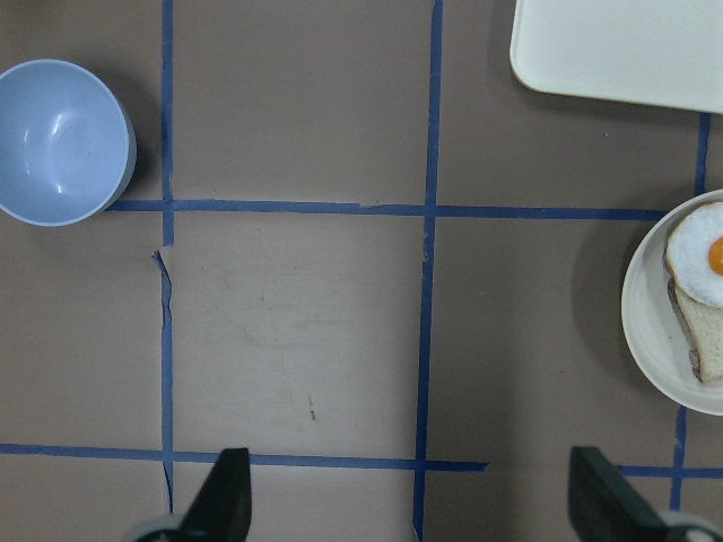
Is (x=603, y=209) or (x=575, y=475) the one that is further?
(x=603, y=209)

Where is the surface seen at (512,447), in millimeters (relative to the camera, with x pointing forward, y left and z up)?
(489, -138, -163)

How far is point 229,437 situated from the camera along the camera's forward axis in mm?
494

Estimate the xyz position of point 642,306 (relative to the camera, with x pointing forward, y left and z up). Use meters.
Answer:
(0.467, -0.247, -0.030)

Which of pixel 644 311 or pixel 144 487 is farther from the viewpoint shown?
pixel 144 487

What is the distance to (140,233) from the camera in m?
0.481

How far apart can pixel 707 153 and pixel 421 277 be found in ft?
0.909

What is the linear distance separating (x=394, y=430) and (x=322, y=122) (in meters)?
0.291

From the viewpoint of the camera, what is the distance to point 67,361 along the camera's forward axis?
0.492 meters

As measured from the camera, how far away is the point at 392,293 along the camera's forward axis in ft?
1.576

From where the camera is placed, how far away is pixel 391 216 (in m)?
0.475

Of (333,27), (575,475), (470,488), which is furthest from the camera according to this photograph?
(470,488)

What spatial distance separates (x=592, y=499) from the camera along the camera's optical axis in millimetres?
130

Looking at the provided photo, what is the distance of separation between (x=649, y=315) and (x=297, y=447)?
1.125 ft

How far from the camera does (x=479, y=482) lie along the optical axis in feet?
1.616

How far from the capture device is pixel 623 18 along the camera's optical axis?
0.456 m

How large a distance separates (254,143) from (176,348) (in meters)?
0.202

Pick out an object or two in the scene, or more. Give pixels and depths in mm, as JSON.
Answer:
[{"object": "blue bowl", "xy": [62, 140], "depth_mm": 467}]
